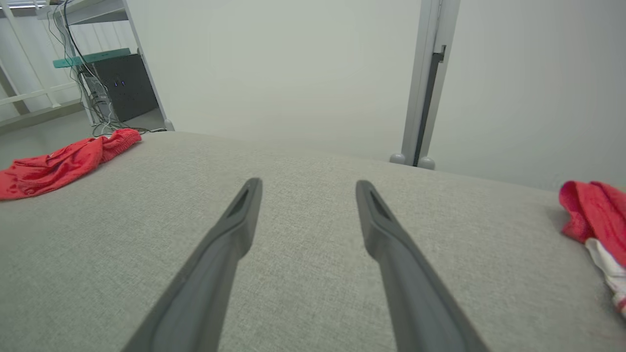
In this image, the depth of the garment at (58, 162) is roughly 0.367 m.
The scene depth at the spot at (491, 35) is 0.445 m.
The spot at (286, 90) is at a depth of 0.704 m.
Comparing the spot at (175, 85) with the spot at (554, 337), the nearer to the camera is the spot at (554, 337).
The range from the camera to the spot at (57, 114) is 2.328 m.
The range from the camera to the spot at (358, 126) is 0.654 m.
